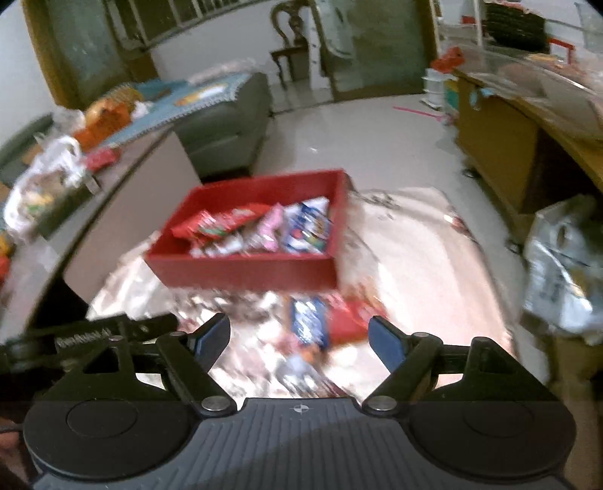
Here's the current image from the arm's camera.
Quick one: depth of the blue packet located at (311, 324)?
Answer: 0.297 metres
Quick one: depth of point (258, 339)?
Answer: 0.322 metres
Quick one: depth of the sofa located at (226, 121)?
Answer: 0.840 metres
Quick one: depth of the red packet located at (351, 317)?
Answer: 0.295 metres
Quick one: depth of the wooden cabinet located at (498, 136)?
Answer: 0.518 metres
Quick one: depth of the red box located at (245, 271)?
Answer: 0.340 metres
